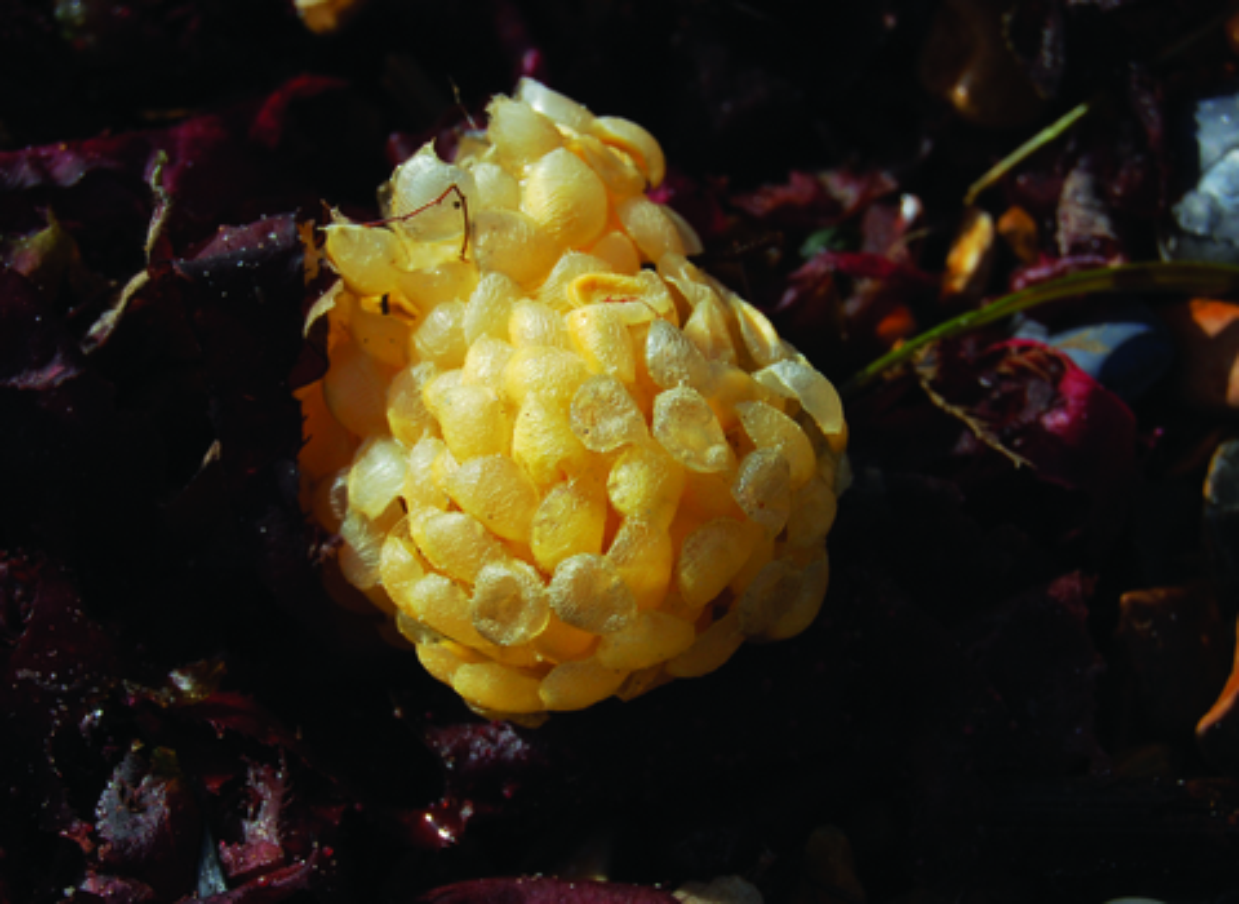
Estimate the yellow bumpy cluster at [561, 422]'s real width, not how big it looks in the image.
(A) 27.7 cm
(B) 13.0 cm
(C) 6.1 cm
C
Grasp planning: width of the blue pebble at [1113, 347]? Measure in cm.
1.1 cm.
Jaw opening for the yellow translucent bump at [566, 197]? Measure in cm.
1.1 cm.
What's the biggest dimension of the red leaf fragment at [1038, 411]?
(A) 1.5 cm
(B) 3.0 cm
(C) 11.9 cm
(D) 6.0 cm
B
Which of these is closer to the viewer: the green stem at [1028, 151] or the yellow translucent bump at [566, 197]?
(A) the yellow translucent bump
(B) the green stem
A
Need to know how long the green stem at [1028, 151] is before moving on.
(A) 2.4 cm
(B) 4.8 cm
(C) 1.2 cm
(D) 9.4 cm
A
